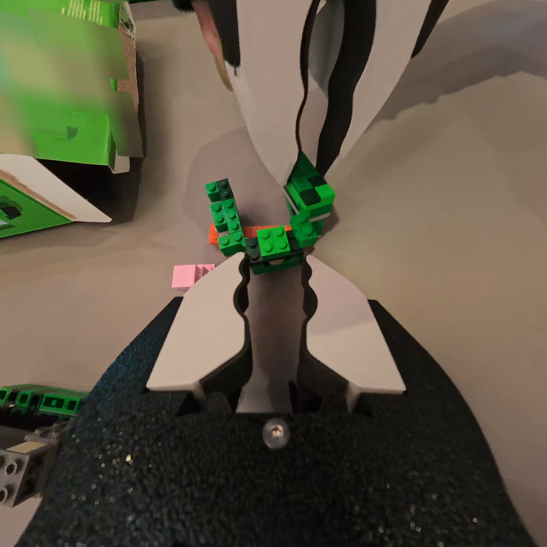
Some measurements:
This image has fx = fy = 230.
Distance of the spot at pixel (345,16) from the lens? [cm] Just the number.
8.3

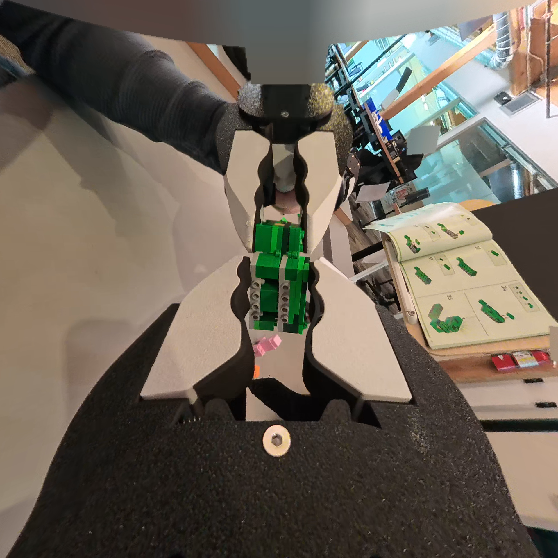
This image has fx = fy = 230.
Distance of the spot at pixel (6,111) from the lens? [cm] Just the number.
21.9

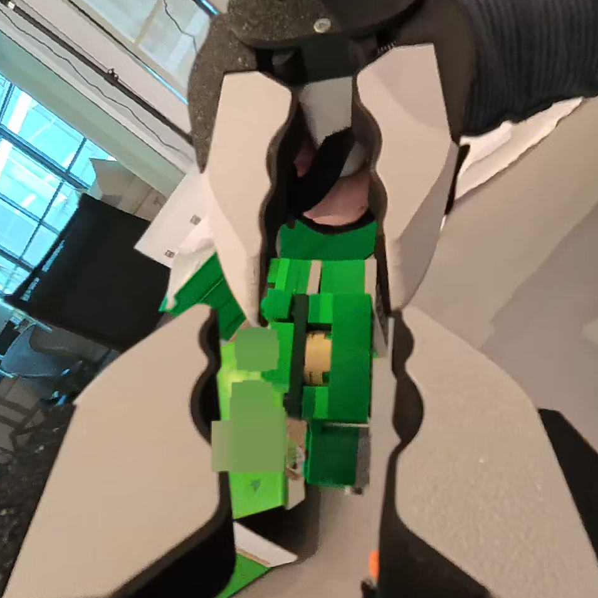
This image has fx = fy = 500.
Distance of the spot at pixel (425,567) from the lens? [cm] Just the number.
6.5

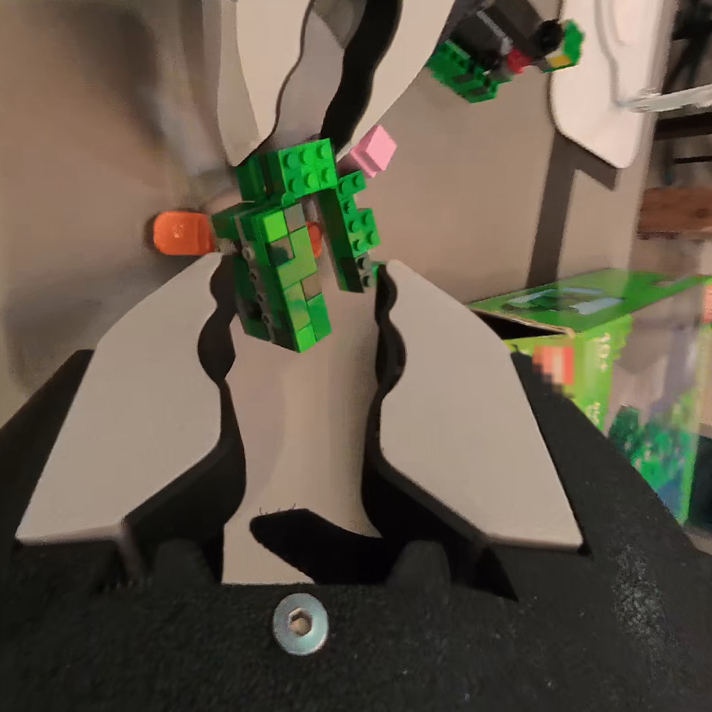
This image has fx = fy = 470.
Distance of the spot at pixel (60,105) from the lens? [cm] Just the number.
12.9

